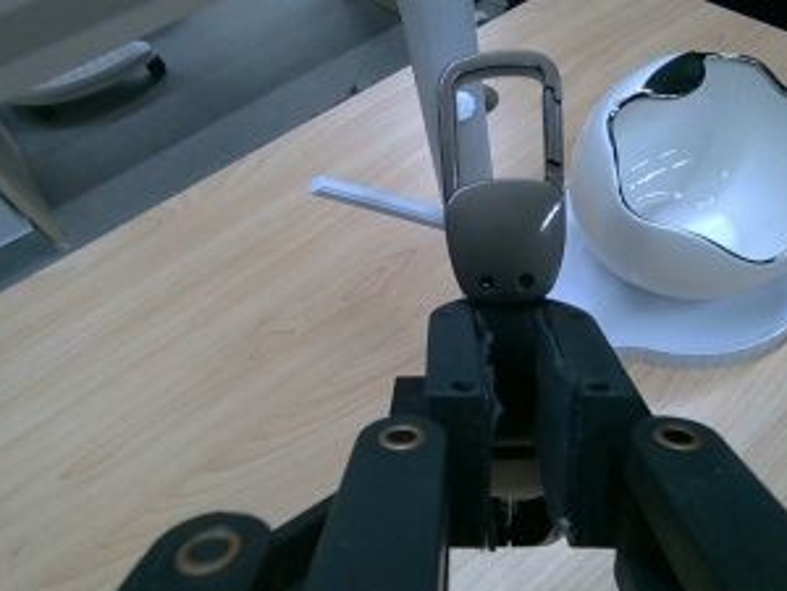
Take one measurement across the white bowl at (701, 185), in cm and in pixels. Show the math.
Real span ≈ 12.5 cm
Opposite edges: (703, 53), (703, 298)
Span in the image = 298 − 53 = 245 px
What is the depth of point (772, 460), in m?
0.285
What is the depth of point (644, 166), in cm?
34.4
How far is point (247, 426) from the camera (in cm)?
33.3
